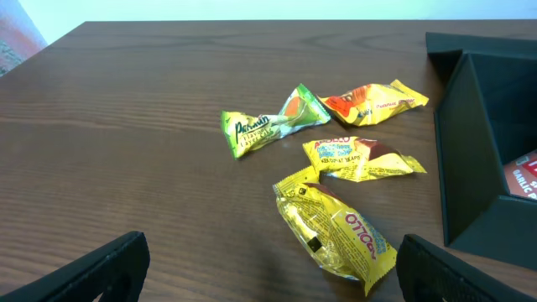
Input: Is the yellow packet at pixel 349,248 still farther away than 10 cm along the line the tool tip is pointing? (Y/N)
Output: N.
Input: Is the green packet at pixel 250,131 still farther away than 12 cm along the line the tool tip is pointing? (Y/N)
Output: Y.
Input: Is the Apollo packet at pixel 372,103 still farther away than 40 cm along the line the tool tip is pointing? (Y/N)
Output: N.
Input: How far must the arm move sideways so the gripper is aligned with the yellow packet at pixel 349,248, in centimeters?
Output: 5.9 cm right.
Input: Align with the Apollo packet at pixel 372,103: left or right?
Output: Right.
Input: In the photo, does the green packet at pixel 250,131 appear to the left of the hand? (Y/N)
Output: Y.
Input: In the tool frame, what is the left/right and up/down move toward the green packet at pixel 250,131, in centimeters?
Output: 2.1 cm left, 3.7 cm down.
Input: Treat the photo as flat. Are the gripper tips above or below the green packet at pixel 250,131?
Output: Below.
